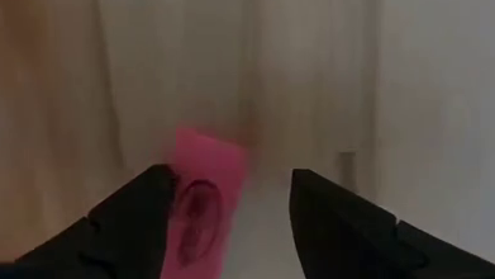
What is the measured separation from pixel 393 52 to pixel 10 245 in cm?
11.6

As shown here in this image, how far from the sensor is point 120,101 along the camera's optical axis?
4.02 inches

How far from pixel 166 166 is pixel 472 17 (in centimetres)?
8.8

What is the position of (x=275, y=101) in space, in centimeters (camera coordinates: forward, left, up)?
(10.9, -0.7, 1.0)

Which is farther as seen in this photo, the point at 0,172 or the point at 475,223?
the point at 475,223

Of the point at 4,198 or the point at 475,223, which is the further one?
the point at 475,223

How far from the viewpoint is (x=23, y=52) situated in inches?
3.73

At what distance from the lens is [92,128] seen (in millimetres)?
103

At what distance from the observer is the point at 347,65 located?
0.359ft

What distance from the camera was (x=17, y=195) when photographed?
10.4 cm

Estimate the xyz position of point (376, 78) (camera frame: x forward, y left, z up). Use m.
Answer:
(0.112, -0.034, 0.016)

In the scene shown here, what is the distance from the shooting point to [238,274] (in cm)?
12.1

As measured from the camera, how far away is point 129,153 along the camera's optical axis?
0.11m

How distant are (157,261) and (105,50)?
52 millimetres

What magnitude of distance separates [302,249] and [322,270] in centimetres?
1.1

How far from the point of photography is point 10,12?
0.09 meters

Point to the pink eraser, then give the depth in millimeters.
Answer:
[199, 217], 106 millimeters
